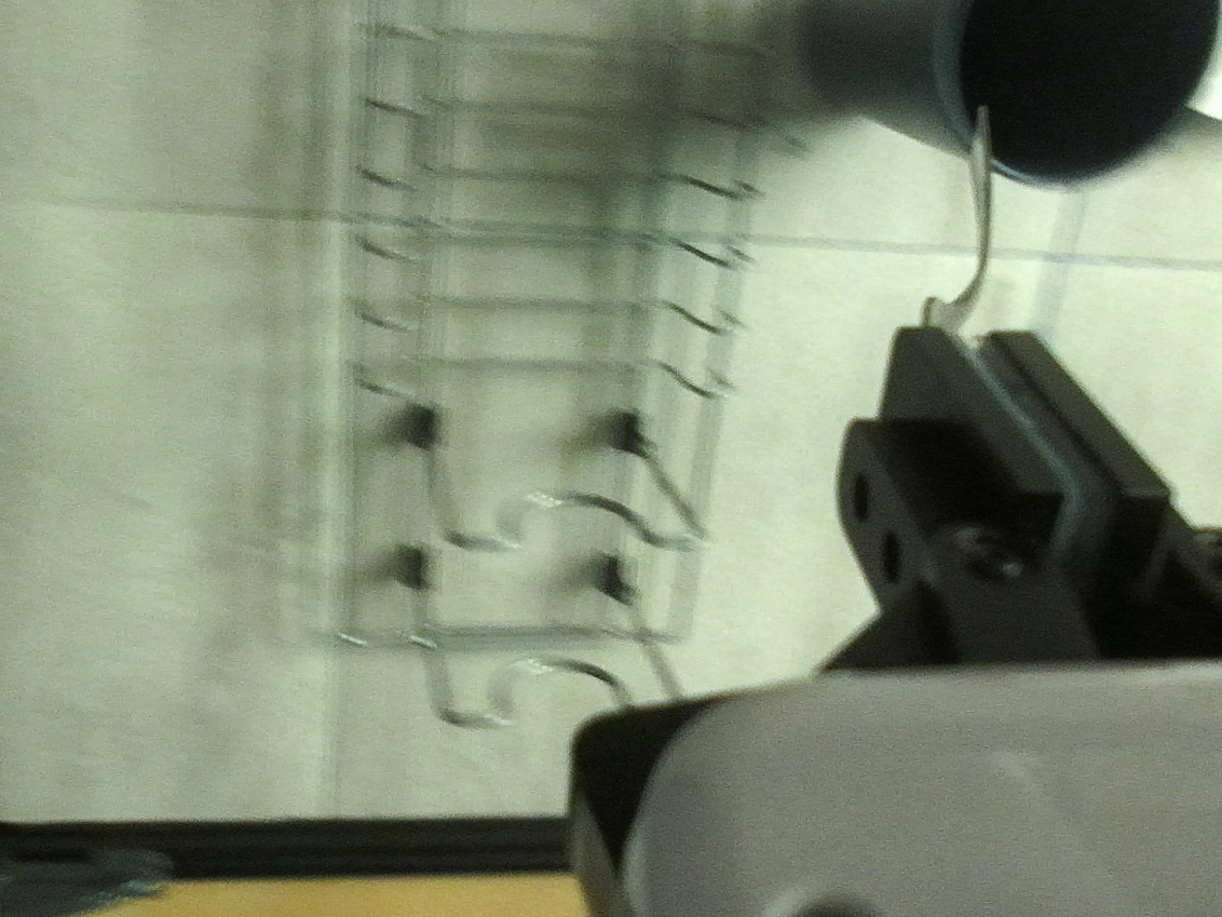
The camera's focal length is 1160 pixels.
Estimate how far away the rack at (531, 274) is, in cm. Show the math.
Physical size ≈ 17.1 cm
Endpoints: (344, 263), (741, 288)
Size in pixels = √((741 − 344)² + (288 − 263)²) = 398 px
Distance = focal length × physical size ÷ size in pixels = 1160 × 17.1 ÷ 398 = 49.8 cm
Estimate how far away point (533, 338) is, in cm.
50.3
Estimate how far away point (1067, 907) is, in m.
0.066
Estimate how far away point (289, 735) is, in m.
0.549
